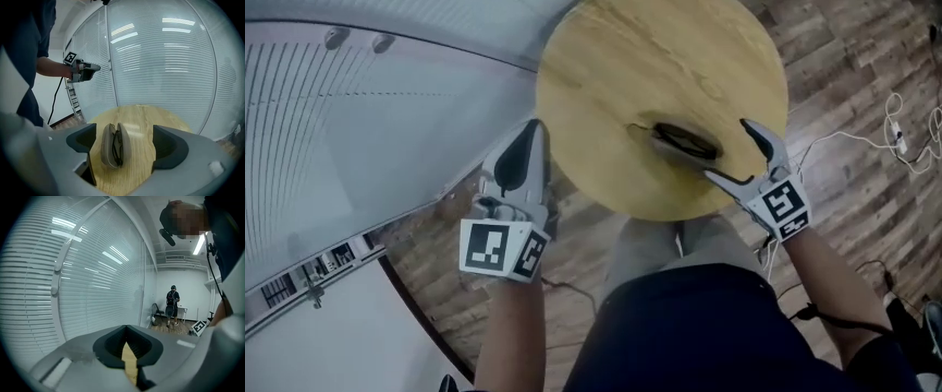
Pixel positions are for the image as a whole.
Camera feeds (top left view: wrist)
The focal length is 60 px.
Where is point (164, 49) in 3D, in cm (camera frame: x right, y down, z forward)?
(34.4, -39.2, 33.6)

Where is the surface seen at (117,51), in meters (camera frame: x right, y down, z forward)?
(-0.055, -0.472, 0.517)

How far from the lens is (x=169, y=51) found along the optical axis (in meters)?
0.32

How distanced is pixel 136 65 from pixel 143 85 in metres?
0.19

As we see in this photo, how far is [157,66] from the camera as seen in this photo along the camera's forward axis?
0.41 meters

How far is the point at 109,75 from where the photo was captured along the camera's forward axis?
64.2 centimetres

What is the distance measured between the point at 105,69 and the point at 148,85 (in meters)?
0.53

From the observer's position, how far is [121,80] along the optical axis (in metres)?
0.60

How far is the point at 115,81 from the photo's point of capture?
63.5cm

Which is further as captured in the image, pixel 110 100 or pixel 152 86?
pixel 110 100

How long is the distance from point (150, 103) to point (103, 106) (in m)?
0.65

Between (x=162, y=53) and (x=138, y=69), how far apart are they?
0.26 m

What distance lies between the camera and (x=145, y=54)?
41.9 cm

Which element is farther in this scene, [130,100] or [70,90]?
[70,90]

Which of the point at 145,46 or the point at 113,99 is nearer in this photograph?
the point at 145,46

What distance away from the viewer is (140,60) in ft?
1.51

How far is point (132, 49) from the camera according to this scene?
0.45m
